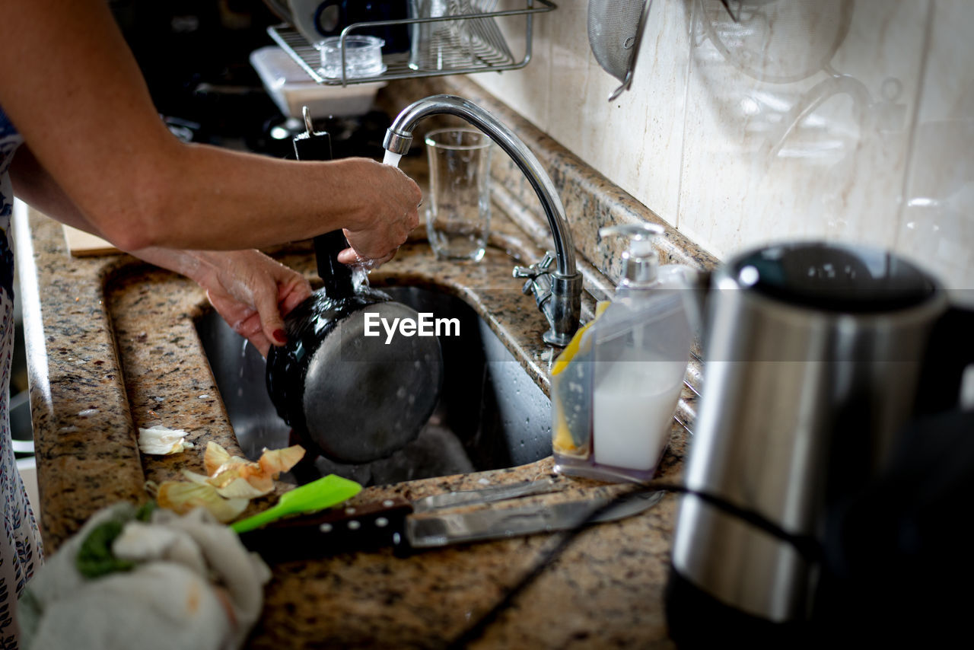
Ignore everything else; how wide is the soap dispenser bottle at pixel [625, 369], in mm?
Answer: roughly 90mm
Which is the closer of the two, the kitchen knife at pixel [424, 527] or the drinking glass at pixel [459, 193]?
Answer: The closer one is the kitchen knife.
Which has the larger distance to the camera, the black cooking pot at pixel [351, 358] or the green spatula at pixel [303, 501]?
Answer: That would be the black cooking pot.
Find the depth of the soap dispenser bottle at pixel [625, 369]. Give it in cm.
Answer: It's 96.4cm away.
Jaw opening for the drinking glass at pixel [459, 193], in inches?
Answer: It's about 2.5in across.
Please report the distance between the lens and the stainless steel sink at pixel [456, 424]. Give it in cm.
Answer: 141.4cm, roughly.
